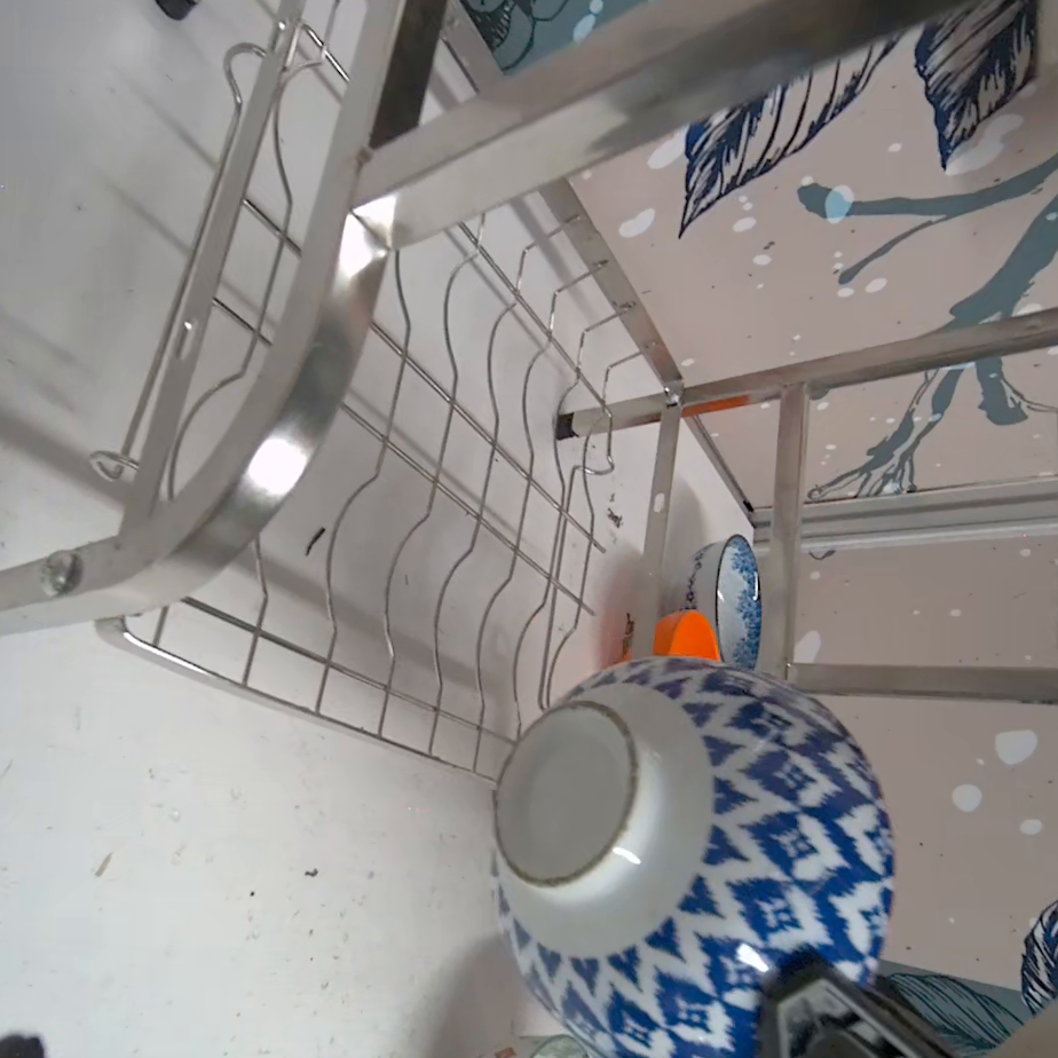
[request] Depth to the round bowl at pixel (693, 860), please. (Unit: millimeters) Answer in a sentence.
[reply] Looking through the camera, the round bowl at pixel (693, 860) is about 180 millimeters away.
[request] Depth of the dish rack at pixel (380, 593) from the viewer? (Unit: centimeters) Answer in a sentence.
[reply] Seen from the camera, the dish rack at pixel (380, 593) lies at a depth of 37.2 centimeters.
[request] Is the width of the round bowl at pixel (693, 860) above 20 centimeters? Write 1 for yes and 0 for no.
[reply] 0
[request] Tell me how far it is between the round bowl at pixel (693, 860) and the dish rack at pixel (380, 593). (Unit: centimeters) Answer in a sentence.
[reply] The vector from the round bowl at pixel (693, 860) to the dish rack at pixel (380, 593) has a length of 21.9 centimeters.
